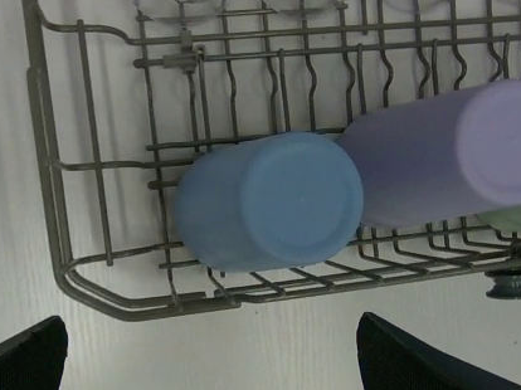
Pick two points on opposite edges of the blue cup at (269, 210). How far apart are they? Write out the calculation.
Actual size ≈ 6.0 cm
Edge pixels: (256, 140), (281, 269)
Size in the image = √((281 - 256)² + (269 - 140)²) = 131 px
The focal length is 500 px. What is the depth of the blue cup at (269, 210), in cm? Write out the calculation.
Depth = focal length × actual size / size in the image = 500 × 6.0 / 131 = 22.9 cm
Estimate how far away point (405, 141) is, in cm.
26.6
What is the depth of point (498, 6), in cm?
36.9
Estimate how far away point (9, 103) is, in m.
0.33
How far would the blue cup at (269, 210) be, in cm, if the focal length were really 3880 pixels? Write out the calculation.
Depth = focal length × actual size / size in the image = 3880 × 6.0 / 131 = 177.7 cm
